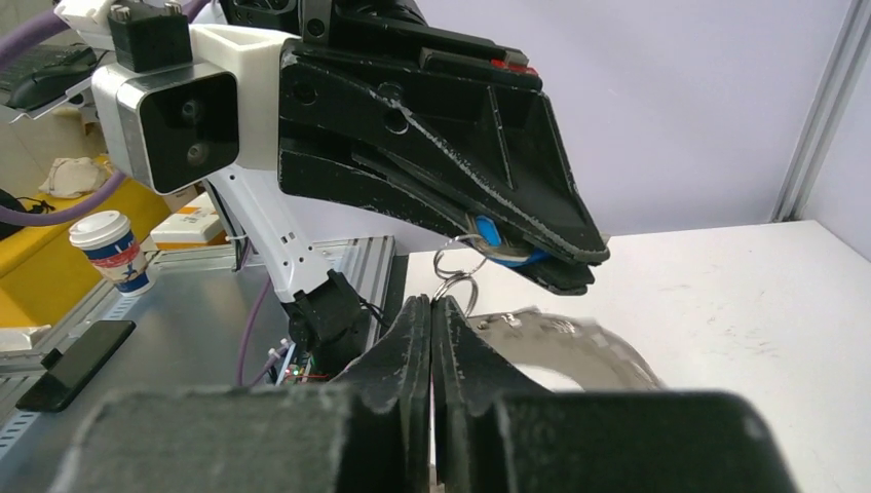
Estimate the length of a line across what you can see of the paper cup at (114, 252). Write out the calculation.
Physical size: about 8.2 cm
Edges: (97, 269), (132, 236)
Size in the image = sqrt((132 - 97)^2 + (269 - 236)^2) = 48 px
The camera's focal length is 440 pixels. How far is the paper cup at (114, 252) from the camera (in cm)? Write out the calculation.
Distance from the camera = focal length * physical size / size in the image = 440 * 8.2 / 48 = 75.2 cm
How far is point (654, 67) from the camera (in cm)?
67.3
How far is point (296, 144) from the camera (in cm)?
17.0
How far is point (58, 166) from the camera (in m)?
2.032
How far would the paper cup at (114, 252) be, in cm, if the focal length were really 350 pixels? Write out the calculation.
Distance from the camera = focal length * physical size / size in the image = 350 * 8.2 / 48 = 59.8 cm
